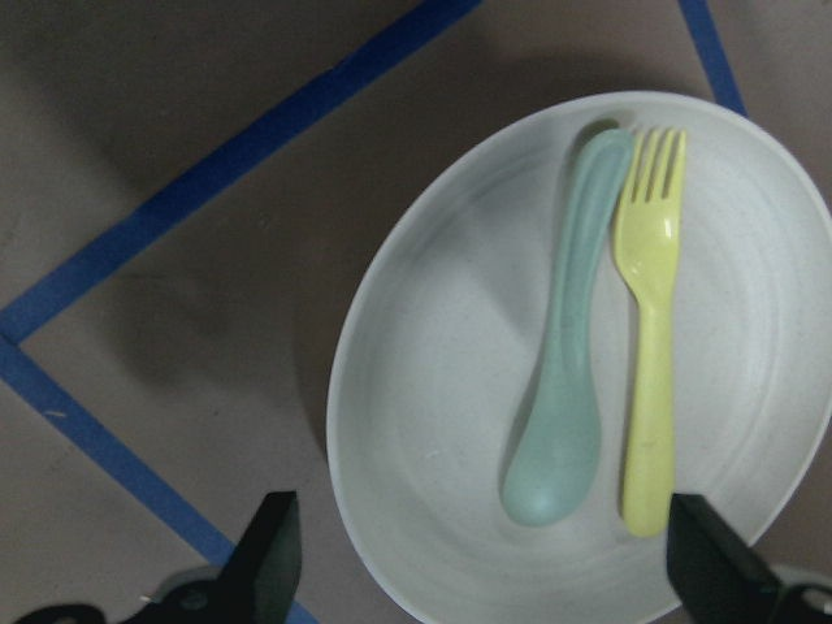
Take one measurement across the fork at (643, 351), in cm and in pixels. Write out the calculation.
Real span ~ 15.4 cm
Edges: (637, 536), (651, 130)
Apparent span = sqrt((651 - 637)**2 + (536 - 130)**2) = 406 px
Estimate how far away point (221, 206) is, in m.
0.17
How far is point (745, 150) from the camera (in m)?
0.20
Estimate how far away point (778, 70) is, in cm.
20.8
